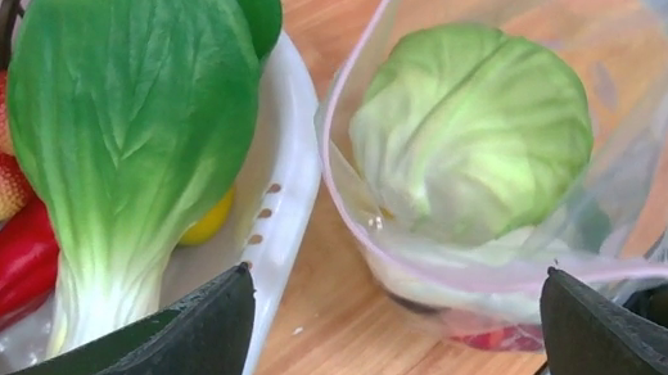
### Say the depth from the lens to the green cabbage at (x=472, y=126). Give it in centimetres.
Somewhere near 20 cm.

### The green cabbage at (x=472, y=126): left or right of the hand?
Pretty sure it's right.

